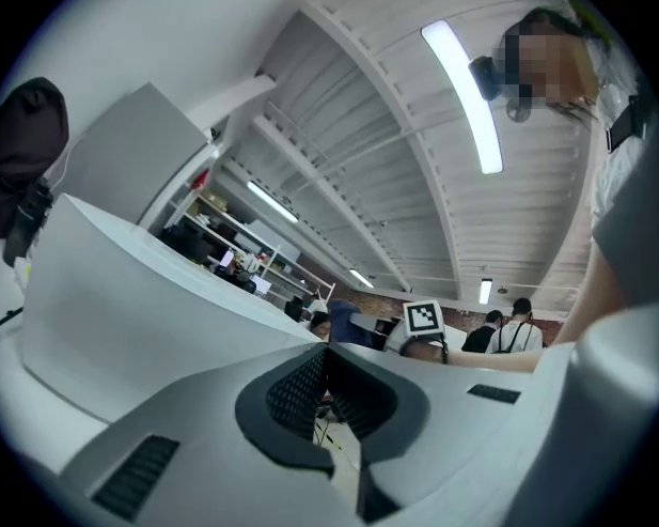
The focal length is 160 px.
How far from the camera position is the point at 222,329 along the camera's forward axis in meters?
0.168

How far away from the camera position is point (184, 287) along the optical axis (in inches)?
5.54

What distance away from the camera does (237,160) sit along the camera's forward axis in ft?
8.945

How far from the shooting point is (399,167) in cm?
170.7

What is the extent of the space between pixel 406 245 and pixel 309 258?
273.4 cm

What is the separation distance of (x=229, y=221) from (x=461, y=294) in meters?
5.729

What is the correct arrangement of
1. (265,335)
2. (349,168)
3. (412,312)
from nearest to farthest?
1. (265,335)
2. (412,312)
3. (349,168)

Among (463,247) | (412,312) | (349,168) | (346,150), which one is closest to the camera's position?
(412,312)

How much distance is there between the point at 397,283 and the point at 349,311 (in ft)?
15.811

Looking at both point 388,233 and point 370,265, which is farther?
point 370,265

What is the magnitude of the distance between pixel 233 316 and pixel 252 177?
383.4cm

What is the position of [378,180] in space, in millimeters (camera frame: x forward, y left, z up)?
(2034, -685, 1158)

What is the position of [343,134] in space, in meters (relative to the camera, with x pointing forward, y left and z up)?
(1.608, -0.170, 1.547)

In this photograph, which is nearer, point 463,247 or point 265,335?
point 265,335

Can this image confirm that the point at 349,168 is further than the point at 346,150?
Yes

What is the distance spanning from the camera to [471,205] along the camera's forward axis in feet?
5.362

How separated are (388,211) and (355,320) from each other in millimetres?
2532

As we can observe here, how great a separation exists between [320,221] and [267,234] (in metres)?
1.611

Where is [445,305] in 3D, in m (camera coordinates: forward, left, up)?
(3.767, -3.168, -1.144)

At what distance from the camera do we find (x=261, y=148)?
224.2cm

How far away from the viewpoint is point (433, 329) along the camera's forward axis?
0.245 metres

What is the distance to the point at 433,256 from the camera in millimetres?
2966

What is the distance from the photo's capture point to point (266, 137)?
1.798 m
